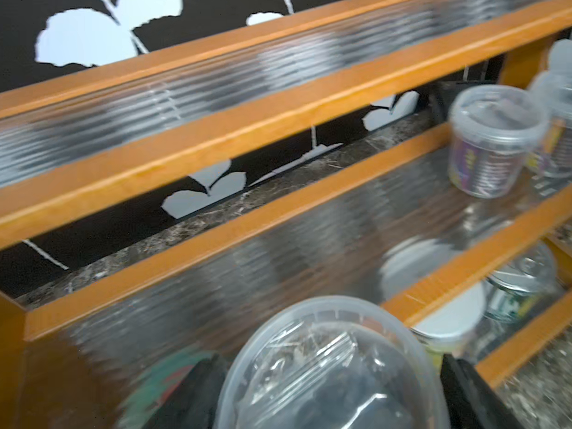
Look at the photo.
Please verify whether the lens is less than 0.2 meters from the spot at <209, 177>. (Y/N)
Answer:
N
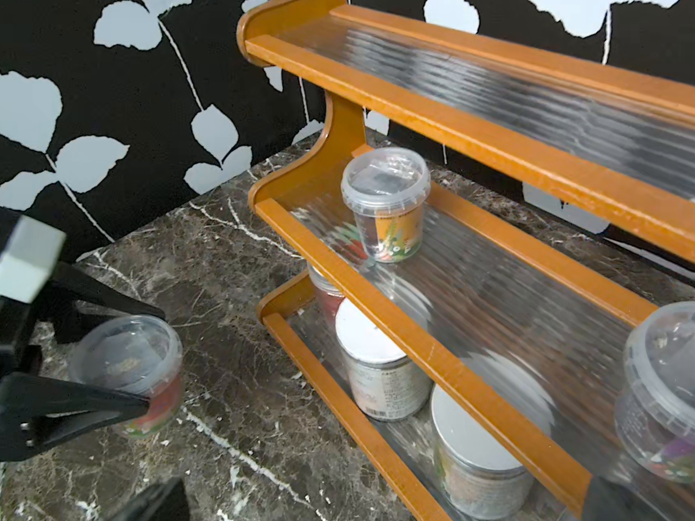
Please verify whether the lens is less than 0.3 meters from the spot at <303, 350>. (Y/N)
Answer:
N
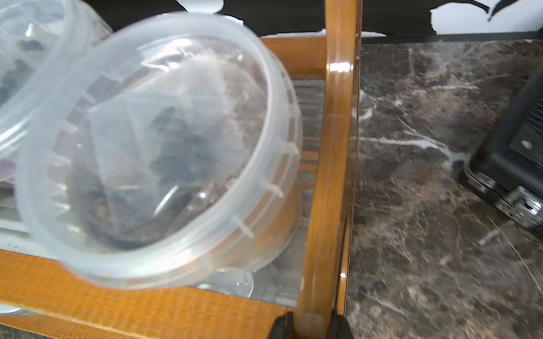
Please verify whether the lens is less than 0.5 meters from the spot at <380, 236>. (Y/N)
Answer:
Y
